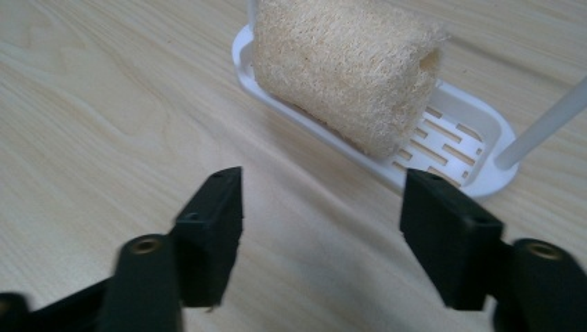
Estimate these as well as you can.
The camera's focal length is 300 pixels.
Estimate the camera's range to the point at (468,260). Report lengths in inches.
around 2.7 inches
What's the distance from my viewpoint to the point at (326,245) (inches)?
around 5.4 inches
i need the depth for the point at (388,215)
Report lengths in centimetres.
around 14.4 centimetres
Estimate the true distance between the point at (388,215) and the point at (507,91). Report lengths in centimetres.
around 11.6 centimetres
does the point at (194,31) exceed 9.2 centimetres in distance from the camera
yes
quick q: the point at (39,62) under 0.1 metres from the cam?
no
